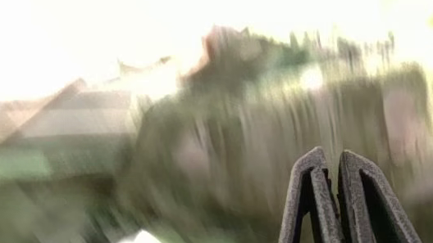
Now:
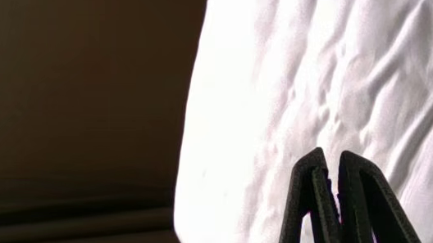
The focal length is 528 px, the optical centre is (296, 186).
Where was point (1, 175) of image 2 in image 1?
out of view
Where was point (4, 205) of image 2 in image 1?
out of view
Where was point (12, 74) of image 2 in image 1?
out of view
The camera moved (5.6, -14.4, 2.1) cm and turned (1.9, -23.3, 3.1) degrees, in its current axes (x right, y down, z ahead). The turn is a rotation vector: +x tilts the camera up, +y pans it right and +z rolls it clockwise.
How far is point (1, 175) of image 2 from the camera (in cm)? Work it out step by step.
Match in image 1: out of view, so can't triangulate
Depth ~ 138.9 cm
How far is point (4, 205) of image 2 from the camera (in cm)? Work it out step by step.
Match in image 1: out of view, so can't triangulate
Depth ~ 130.4 cm
